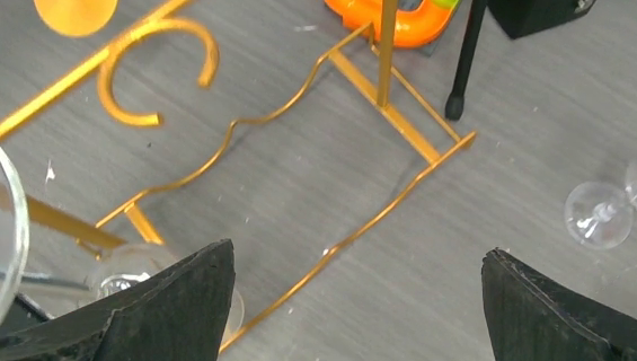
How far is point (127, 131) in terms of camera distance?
1.656 feet

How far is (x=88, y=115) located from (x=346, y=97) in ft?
0.851

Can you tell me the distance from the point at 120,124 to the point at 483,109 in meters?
0.367

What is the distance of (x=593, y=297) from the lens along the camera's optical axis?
1.412 ft

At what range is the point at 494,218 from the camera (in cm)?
45.8

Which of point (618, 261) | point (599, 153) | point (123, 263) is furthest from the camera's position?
point (599, 153)

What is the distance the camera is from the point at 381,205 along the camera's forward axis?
468 mm

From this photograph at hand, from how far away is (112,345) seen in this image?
0.267 feet

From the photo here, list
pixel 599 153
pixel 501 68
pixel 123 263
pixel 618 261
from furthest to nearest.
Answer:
pixel 501 68, pixel 599 153, pixel 618 261, pixel 123 263

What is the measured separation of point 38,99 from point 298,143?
35.5 centimetres

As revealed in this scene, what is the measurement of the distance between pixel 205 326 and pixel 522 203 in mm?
405

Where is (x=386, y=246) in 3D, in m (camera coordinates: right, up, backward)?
(0.065, -0.062, -0.456)

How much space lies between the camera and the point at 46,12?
0.447 m

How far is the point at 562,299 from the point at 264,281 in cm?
37.8

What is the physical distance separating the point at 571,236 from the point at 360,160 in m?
0.218

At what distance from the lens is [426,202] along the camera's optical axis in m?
0.467

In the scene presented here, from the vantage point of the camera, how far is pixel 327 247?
0.459 m

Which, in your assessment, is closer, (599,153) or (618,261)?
(618,261)

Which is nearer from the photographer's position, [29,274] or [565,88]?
[29,274]

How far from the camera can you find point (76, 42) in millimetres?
538

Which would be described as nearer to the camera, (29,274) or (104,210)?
(29,274)

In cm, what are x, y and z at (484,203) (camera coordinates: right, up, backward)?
(16.2, -2.3, -46.3)

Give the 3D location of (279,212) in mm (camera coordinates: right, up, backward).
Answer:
(-36, -31, -472)
